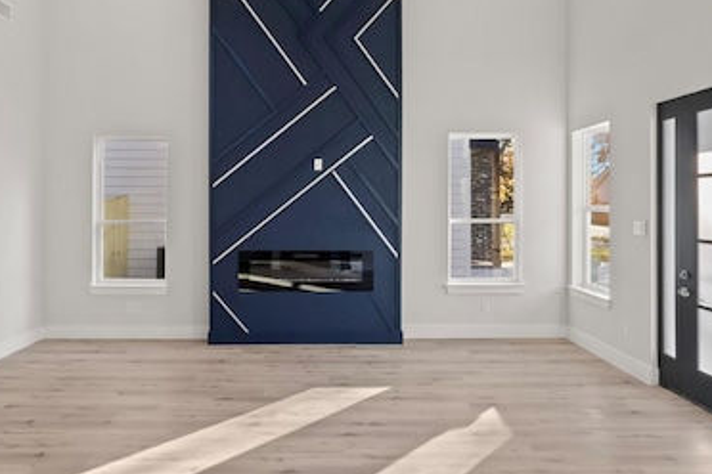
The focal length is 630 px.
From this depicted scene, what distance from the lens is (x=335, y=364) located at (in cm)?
554

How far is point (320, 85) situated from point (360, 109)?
1.57ft

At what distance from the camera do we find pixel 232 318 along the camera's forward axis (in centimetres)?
625

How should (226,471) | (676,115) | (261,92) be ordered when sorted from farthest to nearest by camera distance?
(261,92) > (676,115) > (226,471)

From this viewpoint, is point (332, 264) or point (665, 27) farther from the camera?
point (332, 264)

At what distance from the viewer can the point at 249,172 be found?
622 centimetres

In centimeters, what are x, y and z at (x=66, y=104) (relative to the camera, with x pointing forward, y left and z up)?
(619, 300, 137)

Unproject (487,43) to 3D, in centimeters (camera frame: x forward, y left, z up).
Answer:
(648, -134, 202)

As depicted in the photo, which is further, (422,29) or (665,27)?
(422,29)

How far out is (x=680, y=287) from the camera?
473 centimetres

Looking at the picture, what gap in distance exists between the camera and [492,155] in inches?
262

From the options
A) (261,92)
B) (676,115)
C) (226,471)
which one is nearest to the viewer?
(226,471)

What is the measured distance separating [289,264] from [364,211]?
0.93 metres

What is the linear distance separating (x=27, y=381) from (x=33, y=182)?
215 cm

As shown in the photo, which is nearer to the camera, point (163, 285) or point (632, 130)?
point (632, 130)

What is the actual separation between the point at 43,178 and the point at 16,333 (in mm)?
1580

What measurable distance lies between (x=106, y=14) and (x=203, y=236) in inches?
98.6

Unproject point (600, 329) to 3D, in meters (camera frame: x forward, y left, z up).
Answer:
(5.91, -2.19, -0.82)

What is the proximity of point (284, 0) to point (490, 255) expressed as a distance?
3373 mm

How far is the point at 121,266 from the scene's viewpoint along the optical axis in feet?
21.0

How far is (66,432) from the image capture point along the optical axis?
3715 mm

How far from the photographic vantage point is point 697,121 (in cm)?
445

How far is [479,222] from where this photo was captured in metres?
6.64
